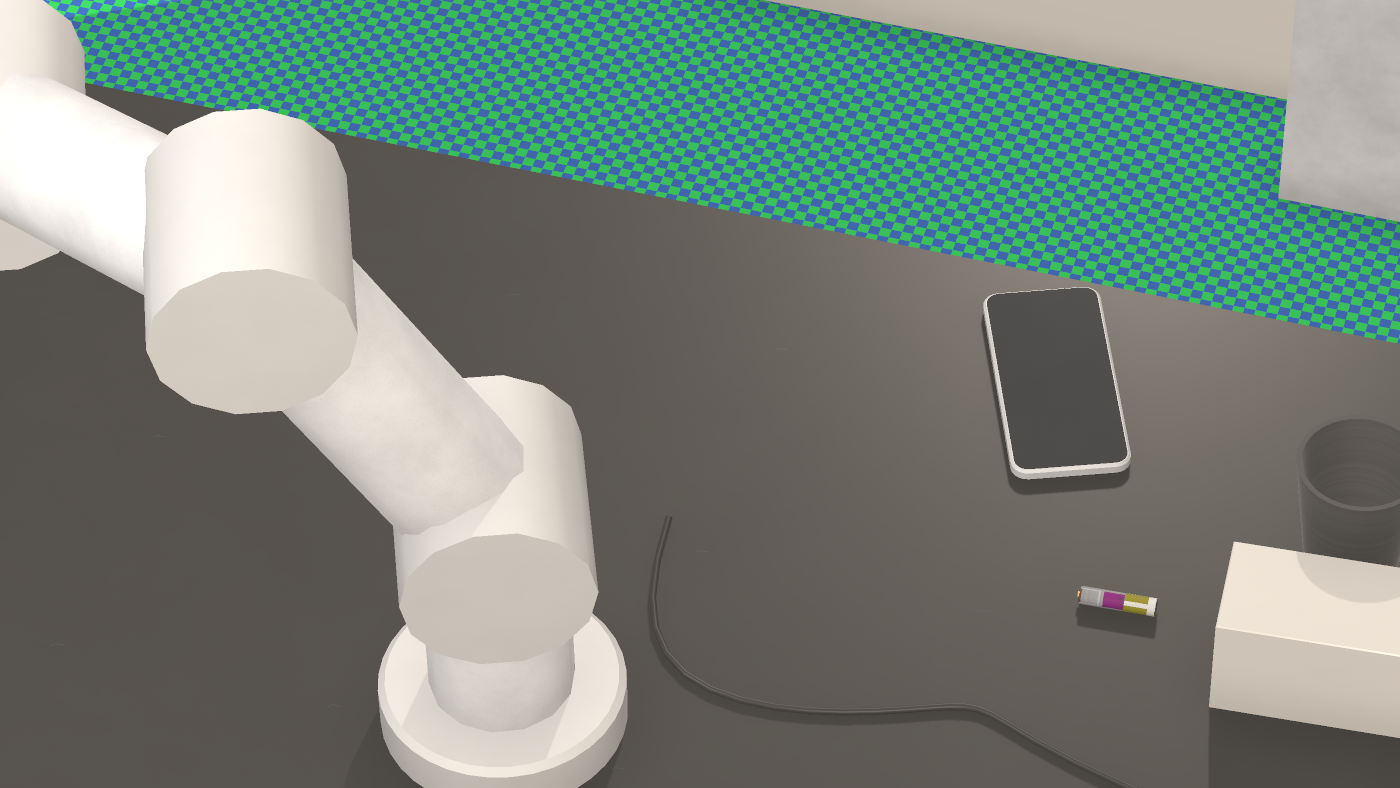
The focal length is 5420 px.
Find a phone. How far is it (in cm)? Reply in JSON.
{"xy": [1056, 383], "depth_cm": 318.3}
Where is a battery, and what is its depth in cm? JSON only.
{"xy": [1117, 601], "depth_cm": 306.6}
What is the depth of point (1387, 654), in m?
2.958
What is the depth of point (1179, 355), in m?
3.208
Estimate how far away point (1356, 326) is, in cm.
439.9
